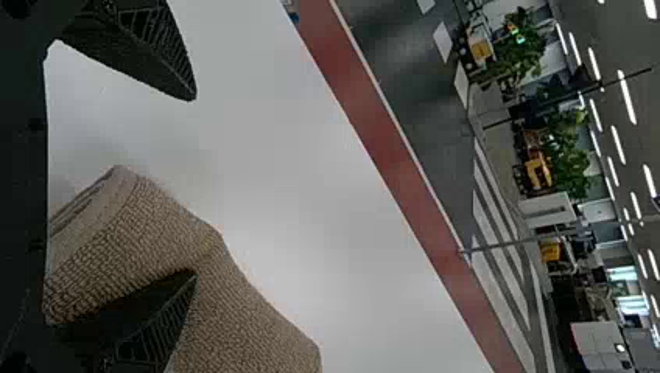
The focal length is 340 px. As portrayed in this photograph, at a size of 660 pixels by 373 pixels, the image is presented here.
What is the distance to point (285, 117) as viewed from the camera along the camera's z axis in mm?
352

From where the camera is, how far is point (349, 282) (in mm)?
356

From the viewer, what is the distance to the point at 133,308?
0.14 metres

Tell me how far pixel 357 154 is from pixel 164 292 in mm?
329

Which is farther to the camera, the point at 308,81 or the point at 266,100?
the point at 308,81

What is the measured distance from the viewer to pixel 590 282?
302.33 inches

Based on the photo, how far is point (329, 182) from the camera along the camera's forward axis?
381 mm

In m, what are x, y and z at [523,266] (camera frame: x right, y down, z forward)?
(3.417, 1.442, 5.910)

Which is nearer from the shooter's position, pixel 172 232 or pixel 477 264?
pixel 172 232

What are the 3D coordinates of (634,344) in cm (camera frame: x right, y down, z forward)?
(589.3, 309.3, 648.9)

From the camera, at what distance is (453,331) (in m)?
0.54

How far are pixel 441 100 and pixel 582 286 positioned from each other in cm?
633.2

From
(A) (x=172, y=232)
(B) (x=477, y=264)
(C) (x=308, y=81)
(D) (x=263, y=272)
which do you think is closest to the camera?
(A) (x=172, y=232)

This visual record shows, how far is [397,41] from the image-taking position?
3.90m

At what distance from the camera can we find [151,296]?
155mm

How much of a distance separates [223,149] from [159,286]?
133 mm

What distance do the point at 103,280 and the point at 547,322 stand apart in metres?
7.52

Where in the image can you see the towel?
(257, 322)
